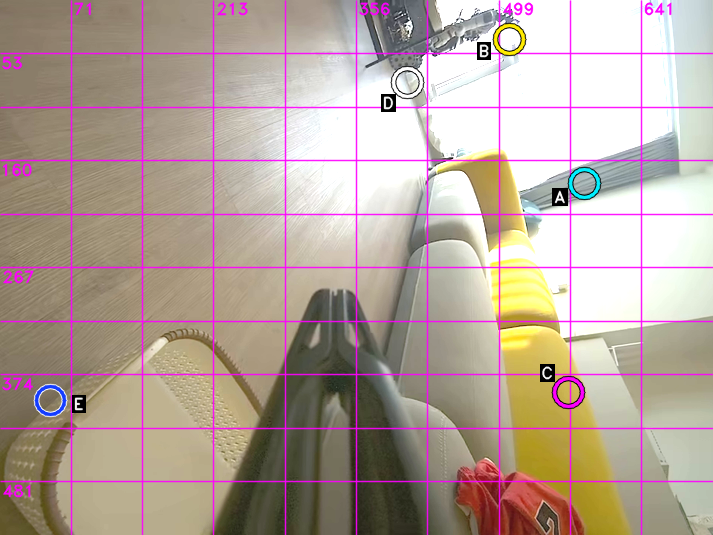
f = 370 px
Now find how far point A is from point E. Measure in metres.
4.54 metres
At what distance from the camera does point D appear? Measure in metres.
3.63 metres
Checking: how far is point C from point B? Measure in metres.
3.35 metres
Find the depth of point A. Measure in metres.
3.85 metres
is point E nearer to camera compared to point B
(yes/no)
Yes
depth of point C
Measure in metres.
1.61 metres
